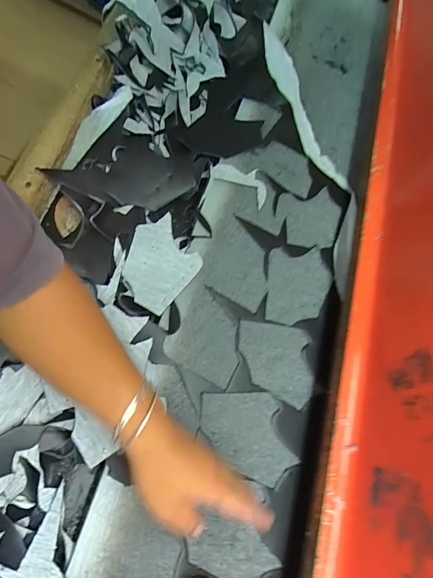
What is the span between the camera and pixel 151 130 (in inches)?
19.72

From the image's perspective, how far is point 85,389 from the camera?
11.94 inches

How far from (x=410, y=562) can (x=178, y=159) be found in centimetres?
51.6

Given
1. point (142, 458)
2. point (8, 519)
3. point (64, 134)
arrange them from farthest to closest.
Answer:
point (64, 134), point (8, 519), point (142, 458)

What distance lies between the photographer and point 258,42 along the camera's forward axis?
0.522m

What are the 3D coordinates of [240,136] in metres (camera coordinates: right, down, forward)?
(0.039, -0.248, 0.554)

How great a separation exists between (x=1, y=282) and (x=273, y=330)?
0.327 metres

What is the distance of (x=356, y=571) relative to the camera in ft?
1.010

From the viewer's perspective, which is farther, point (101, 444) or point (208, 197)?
point (208, 197)

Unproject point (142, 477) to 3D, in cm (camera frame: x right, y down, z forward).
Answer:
(-6.4, 16.3, 28.2)

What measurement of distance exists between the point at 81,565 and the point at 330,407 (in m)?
0.314

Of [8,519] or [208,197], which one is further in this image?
[208,197]

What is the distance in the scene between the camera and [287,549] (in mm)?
380

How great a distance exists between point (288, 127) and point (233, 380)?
0.421 metres

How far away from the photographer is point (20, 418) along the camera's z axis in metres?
0.353

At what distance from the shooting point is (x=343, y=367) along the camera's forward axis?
40.6cm

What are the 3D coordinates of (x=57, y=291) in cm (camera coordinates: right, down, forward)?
(-14.6, 0.3, 30.4)

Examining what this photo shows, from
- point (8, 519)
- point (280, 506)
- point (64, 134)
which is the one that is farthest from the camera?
point (64, 134)

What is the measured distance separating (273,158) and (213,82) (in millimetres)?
176

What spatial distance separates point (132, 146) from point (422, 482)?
20.11 inches

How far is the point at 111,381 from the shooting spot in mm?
305

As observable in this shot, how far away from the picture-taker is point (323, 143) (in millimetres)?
571
